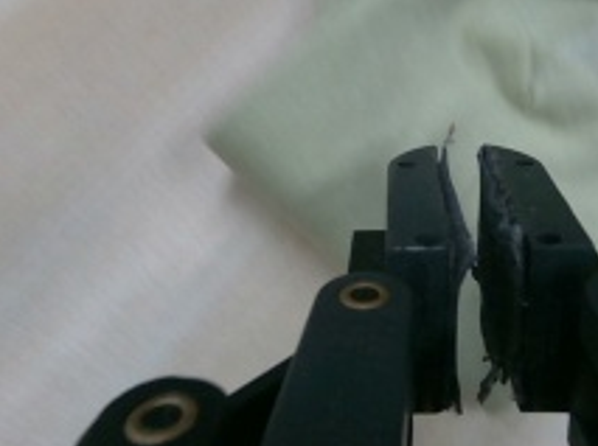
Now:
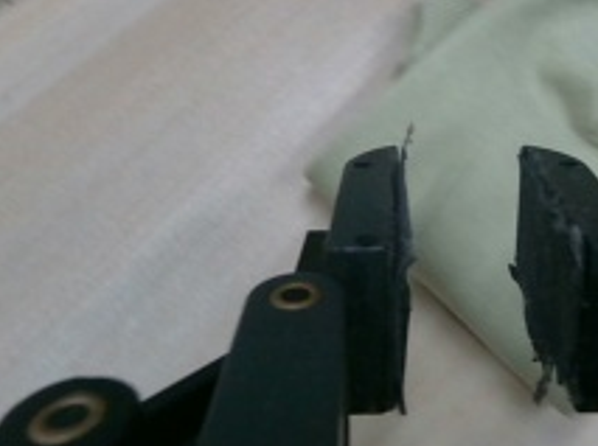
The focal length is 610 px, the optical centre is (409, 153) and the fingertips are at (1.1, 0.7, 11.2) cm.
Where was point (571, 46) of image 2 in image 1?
[500, 7]
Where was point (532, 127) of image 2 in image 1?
[457, 96]
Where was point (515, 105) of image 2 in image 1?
[438, 72]
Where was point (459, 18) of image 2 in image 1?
out of view
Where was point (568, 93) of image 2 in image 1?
[496, 59]
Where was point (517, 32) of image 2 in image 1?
out of view
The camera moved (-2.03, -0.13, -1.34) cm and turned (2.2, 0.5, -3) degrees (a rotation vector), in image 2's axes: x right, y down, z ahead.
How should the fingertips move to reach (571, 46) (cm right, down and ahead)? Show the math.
In image 1: (500, 7)
Lens distortion: small
Corrected for the turn = (500, 7) rotated by (-2.2, -0.5, 3) degrees = (501, 36)
Disparity in x = 501 - 571 = -70 px
Pixels from centre = 501 - 409 = 92 px
Depth = (focal length * move right - pixels from centre * move ahead) / disparity = (610 * (-2.03) - 92 * (-1.34)) / (-70) = (-1238.3 - (-123.28)) / (-70) = -1115.02 / (-70) = 15.9 cm
Right of the camera = (x - centre x) * depth / focal length = (571 - 409) * 15.9 / 610 = 4.2 cm
Down from the camera = (y - centre y) * depth / focal length = (46 - 153) * 15.9 / 610 = -2.8 cm
From the fingertips = (right, down, depth) - fingertips = (4.2, -2.8, 15.9) - (1.1, 0.7, 11.2) = (3.1, -3.5, 4.7) cm
Would the fingertips close on that exact spot? no
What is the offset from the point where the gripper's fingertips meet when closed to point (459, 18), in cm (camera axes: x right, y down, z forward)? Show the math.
In image 1: out of view, so can't triangulate
Depth by eye ~ 16.4 cm
Right of the camera = (x - centre x) * depth / focal length = (459 - 409) * 16.4 / 610 = 1.3 cm
Down from the camera = (y - centre y) * depth / focal length = (18 - 153) * 16.4 / 610 = -3.6 cm
From the fingertips = (right, down, depth) - fingertips = (1.3, -3.6, 16.4) - (1.1, 0.7, 11.2) = (0.2, -4.3, 5.2) cm
Would the fingertips close on that exact spot? no
